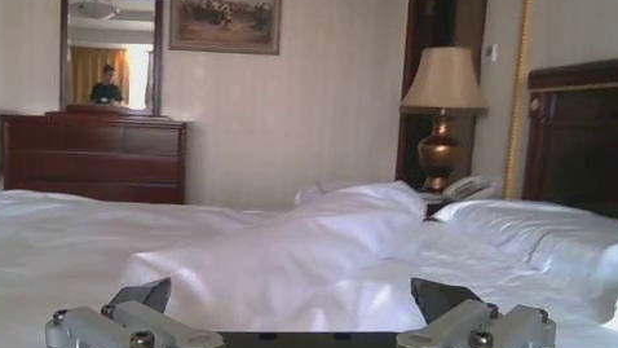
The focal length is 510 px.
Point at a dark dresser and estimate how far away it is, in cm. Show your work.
Position in the image: (85, 152)
Opposite edges: (5, 147), (184, 159)
Size in pixels = sqrt((184 - 5)^2 + (159 - 147)^2) = 179 px
Actual size ≈ 112.6 cm
Depth = focal length * actual size / size in pixels = 510 * 112.6 / 179 = 320.8 cm
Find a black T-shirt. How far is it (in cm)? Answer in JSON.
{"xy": [106, 93], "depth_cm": 363.9}
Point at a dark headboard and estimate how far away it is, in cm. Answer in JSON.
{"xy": [608, 119], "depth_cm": 168.5}
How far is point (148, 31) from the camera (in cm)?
360.1
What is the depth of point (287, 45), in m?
3.736
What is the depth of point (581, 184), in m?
1.808
